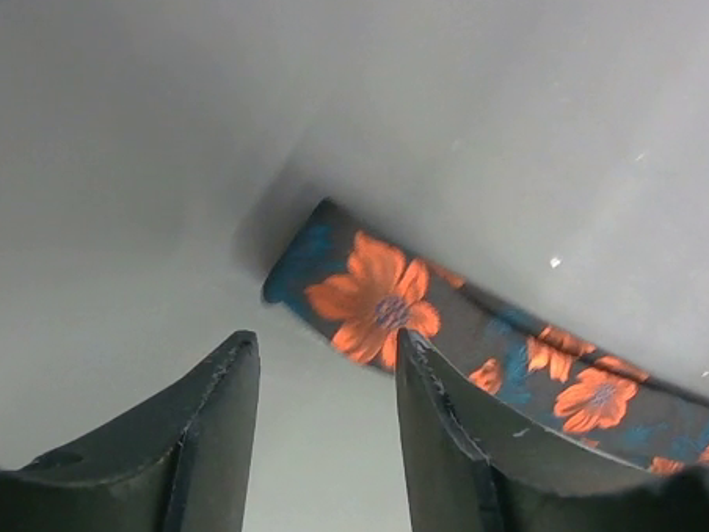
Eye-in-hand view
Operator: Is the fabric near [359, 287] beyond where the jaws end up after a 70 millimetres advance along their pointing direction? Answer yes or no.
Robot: no
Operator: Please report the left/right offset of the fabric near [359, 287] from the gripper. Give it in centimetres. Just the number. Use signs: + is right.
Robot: 1.0
